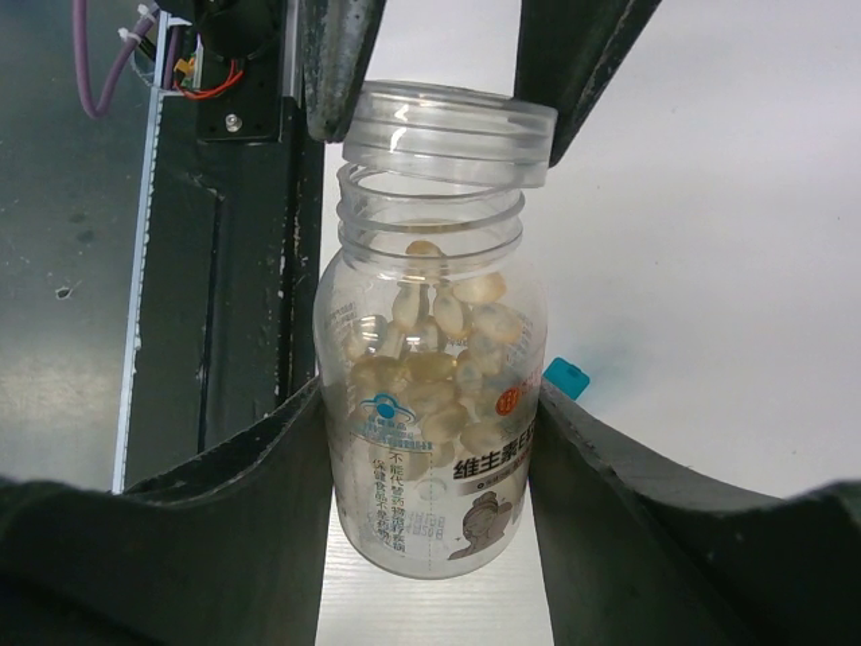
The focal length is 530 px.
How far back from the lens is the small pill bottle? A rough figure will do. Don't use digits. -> ten centimetres
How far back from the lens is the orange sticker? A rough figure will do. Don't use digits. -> eleven centimetres
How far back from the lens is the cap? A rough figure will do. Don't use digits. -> nine centimetres
